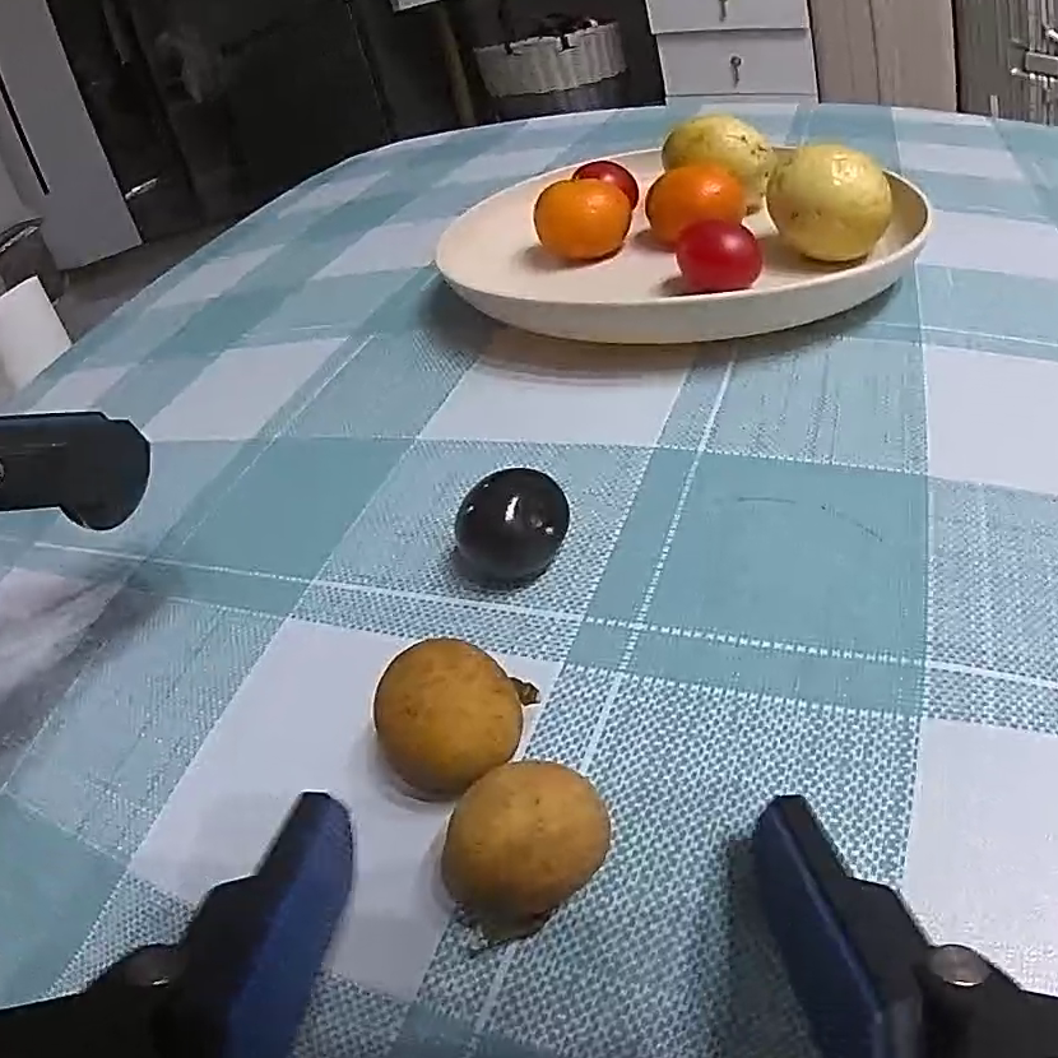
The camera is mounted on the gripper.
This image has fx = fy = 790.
Input: To start with the rightmost of the two items in the image, which should the arm pick up, the red tomato seen at (717,253) or the dark round fruit seen at (511,529)?
(A) the red tomato
(B) the dark round fruit
Output: A
Input: Which is horizontally closer to the right edge of the image, the dark round fruit seen at (511,529) or the red tomato seen at (717,253)?
(A) the dark round fruit
(B) the red tomato
Output: B
